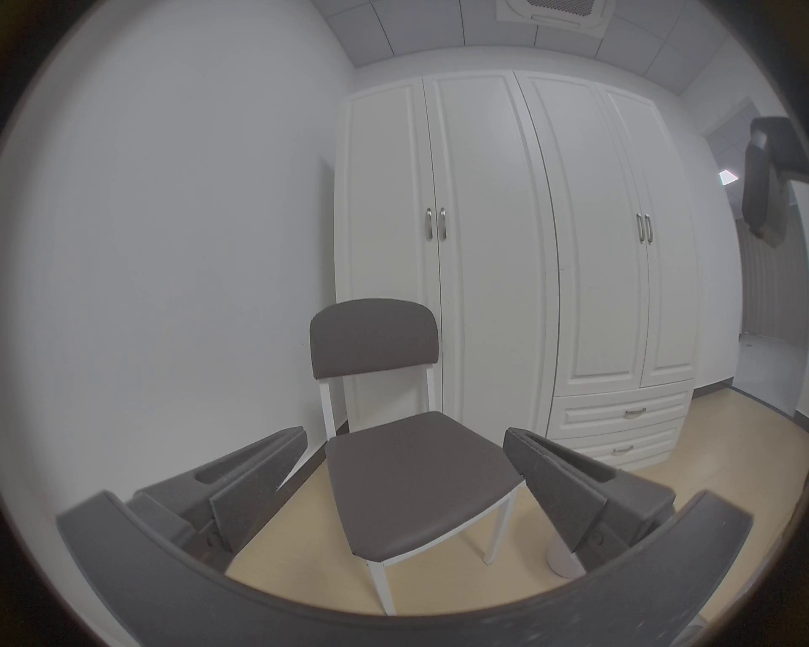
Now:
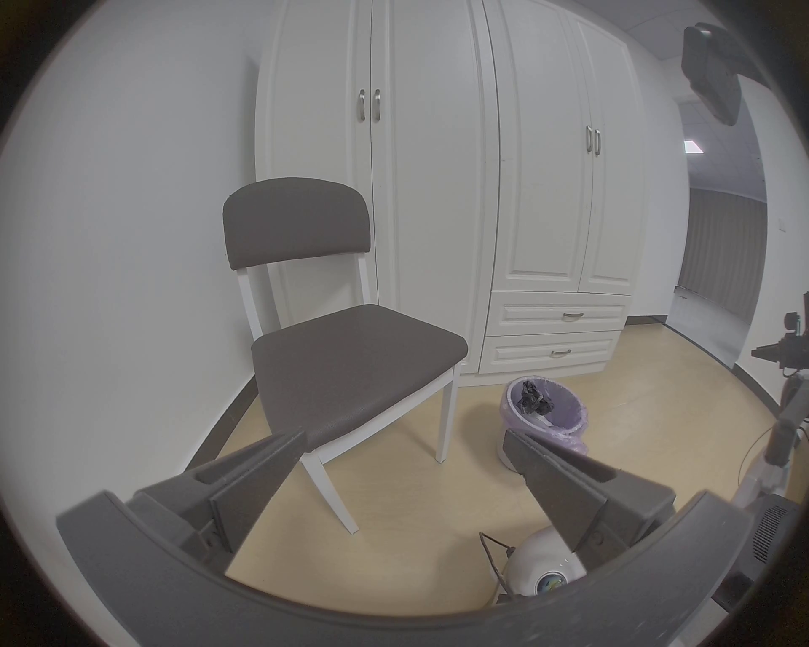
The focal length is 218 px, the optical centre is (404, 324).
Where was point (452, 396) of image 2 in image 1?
[507, 510]
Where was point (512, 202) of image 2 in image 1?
[571, 309]
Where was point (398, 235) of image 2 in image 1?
[463, 347]
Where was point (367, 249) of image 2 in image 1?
[435, 361]
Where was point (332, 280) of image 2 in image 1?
[400, 383]
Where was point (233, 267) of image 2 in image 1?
[316, 377]
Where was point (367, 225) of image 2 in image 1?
[435, 340]
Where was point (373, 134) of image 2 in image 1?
[440, 251]
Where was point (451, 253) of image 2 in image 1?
[514, 363]
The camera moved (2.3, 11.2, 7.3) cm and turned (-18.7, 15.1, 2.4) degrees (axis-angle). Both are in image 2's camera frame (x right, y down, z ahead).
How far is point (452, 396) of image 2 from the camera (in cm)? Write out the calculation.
In image 1: (507, 510)
Lens distortion: too large to triangulate
Depth ≈ 49.3 cm
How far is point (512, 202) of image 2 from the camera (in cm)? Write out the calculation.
In image 1: (571, 309)
Lens distortion: too large to triangulate
Depth ≈ 61.0 cm
